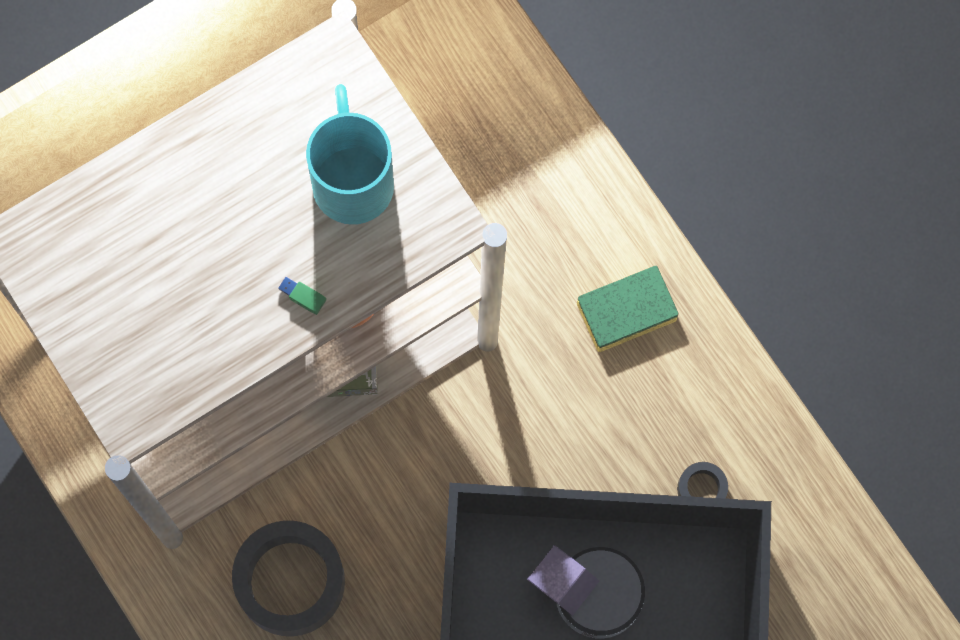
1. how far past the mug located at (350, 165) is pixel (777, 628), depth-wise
0.30 m
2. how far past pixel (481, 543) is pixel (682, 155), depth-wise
0.89 m
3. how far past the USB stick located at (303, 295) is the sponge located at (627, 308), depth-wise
0.38 m
